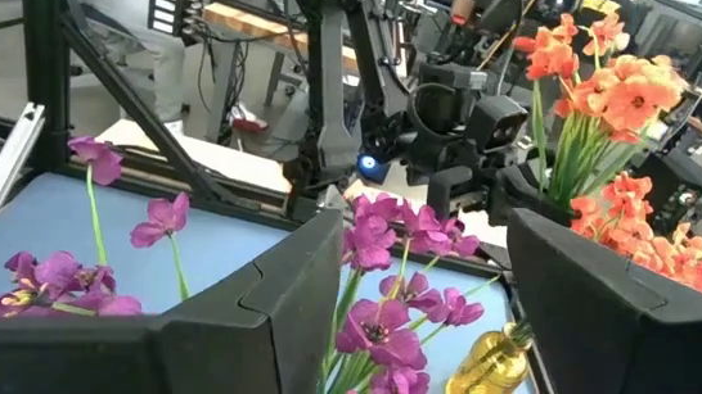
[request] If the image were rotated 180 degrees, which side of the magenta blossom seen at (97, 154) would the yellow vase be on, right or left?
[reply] left
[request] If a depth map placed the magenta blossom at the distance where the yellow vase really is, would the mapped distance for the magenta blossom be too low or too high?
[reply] too high
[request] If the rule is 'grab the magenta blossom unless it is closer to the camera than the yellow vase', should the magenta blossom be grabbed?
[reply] no
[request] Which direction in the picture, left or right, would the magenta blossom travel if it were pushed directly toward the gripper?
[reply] right
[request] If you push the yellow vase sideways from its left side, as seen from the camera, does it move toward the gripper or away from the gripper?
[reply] away from the gripper
